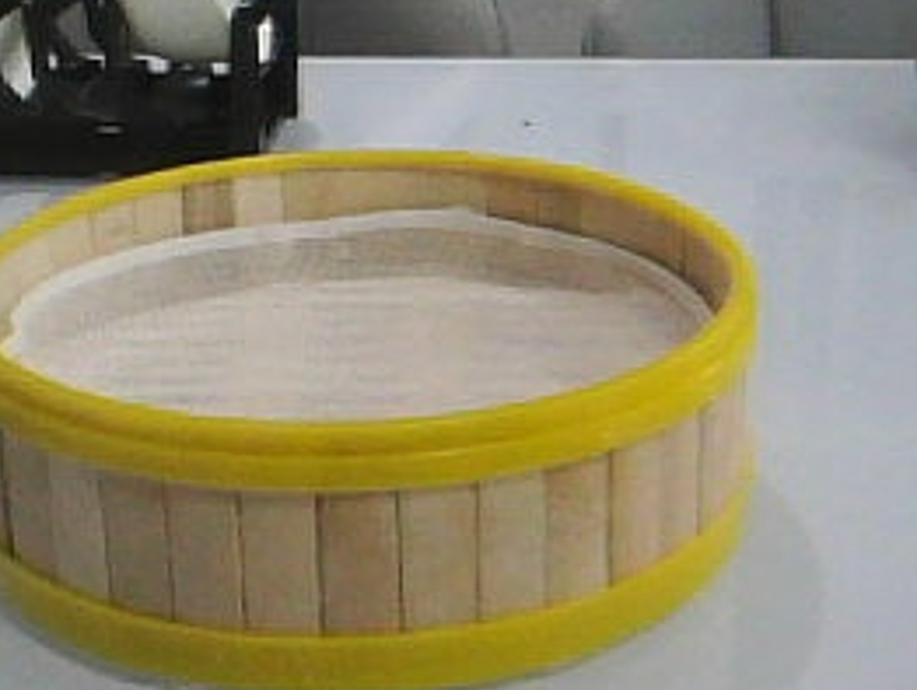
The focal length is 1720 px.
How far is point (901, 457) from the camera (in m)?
0.52
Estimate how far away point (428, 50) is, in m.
0.99
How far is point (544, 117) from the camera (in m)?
0.88
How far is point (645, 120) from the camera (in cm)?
85.5
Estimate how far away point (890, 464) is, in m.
0.51
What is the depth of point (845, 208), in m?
0.73
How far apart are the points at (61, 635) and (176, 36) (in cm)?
38.8
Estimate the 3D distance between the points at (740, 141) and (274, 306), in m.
0.35
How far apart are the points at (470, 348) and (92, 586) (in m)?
0.15
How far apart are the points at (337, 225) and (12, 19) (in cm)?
33.4
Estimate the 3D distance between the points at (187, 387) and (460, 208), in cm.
12.4
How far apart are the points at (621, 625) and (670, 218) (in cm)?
15.2
